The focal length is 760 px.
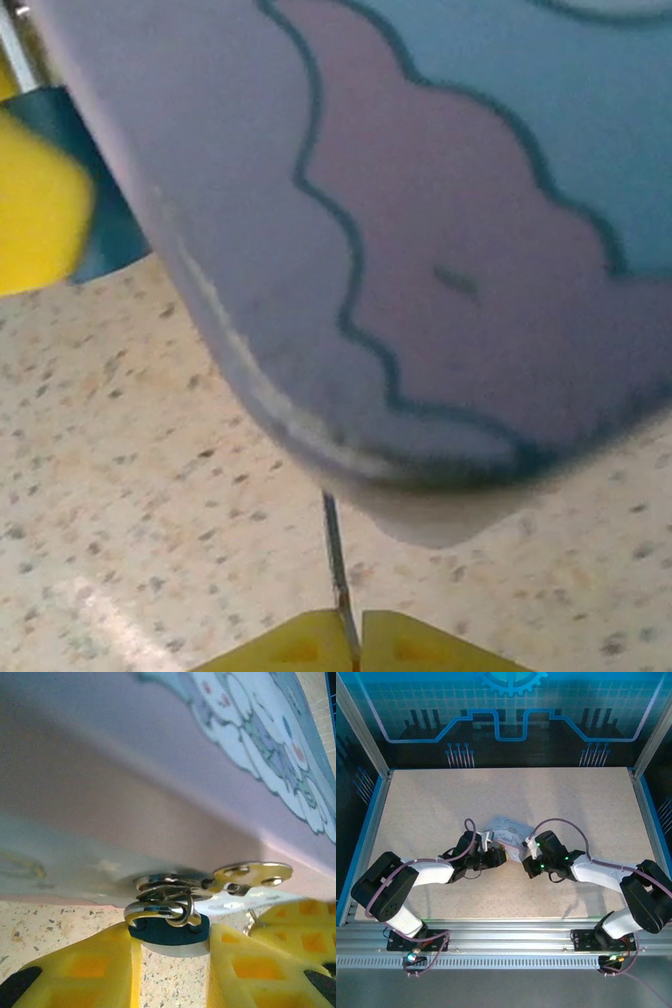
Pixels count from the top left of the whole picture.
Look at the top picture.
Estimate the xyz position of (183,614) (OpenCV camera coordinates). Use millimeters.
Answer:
(-30, 56, 149)

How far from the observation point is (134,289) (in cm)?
16.9

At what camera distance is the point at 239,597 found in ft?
0.478

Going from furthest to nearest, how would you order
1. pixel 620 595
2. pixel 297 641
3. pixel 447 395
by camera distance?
pixel 620 595 → pixel 297 641 → pixel 447 395

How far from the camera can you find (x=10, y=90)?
11.5 centimetres

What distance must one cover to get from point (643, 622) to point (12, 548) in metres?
0.129

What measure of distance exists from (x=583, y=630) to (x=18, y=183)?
0.362 feet

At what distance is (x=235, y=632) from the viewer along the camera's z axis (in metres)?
0.144

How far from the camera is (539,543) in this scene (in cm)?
13.1

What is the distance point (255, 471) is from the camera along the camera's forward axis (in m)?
0.151

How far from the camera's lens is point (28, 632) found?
0.520 feet

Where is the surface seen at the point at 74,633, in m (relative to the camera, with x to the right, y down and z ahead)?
(-0.054, 0.062, 0.155)

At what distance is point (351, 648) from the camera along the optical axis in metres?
0.079

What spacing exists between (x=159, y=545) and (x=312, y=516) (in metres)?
0.034

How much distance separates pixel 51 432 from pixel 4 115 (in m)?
0.095

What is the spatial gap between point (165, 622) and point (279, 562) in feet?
0.090

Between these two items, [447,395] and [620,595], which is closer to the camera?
[447,395]

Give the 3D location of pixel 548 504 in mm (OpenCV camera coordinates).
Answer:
(38, 30, 132)

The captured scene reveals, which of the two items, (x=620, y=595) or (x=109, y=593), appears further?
(x=109, y=593)

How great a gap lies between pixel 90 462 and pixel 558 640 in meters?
0.101

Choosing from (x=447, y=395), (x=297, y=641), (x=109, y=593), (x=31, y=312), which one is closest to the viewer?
(x=447, y=395)

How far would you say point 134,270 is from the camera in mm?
170

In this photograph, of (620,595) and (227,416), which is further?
(227,416)
